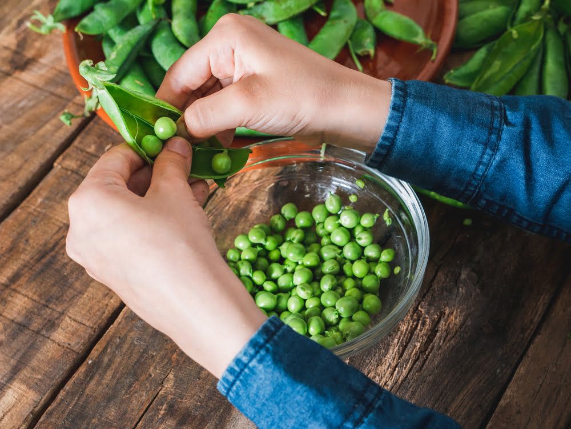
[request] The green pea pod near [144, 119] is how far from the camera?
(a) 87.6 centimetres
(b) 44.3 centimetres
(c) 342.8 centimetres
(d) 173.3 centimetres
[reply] b
